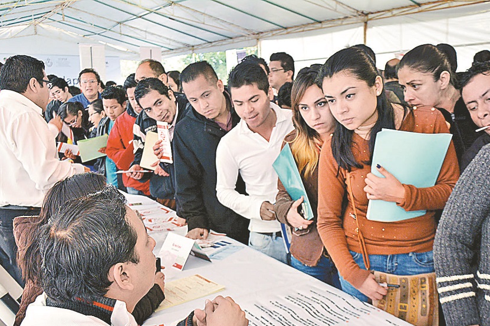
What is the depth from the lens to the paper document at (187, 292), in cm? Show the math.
Edges: (158, 307), (224, 287)
Real span across the view ≈ 25.1 cm
Span in pixels = √((224 - 158)² + (307 - 287)²) = 69 px
Focal length ≈ 470 px
Distance from the camera = focal length × real span / span in pixels = 470 × 25.1 / 69 = 171.0 cm
